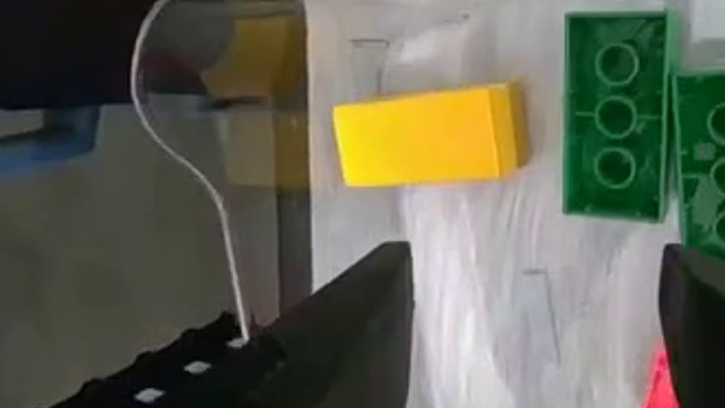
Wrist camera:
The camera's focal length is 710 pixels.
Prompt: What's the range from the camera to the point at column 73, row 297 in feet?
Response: The camera is 6.0 ft from the point at column 73, row 297.

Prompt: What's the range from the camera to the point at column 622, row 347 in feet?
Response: The camera is 0.8 ft from the point at column 622, row 347.

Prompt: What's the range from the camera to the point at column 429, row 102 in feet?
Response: The camera is 0.8 ft from the point at column 429, row 102.

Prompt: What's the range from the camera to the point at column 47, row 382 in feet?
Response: The camera is 6.4 ft from the point at column 47, row 382.

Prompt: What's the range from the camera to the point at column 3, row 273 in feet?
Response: The camera is 6.4 ft from the point at column 3, row 273.

